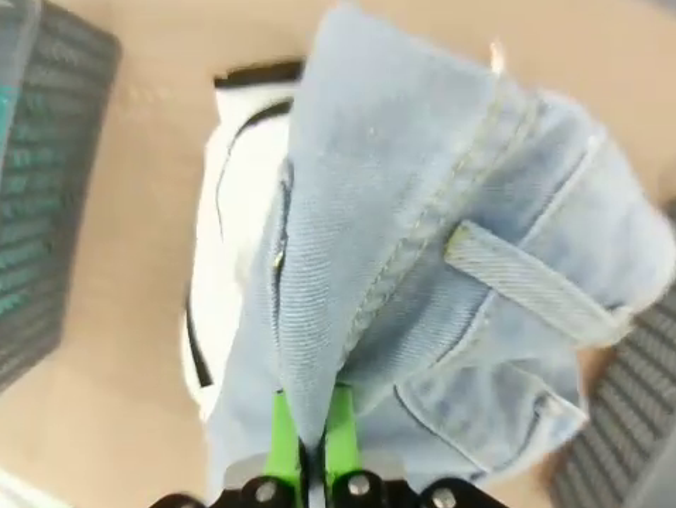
In the real scene, point (19, 307) and point (36, 45) are separated by 0.186 meters, point to point.
Of point (36, 45) and point (72, 179), the one farther from the camera is point (72, 179).
Comparing point (17, 385) with point (201, 23), the nearer to the camera is point (201, 23).
The estimated depth of point (171, 347) from the camera is 0.400 meters.
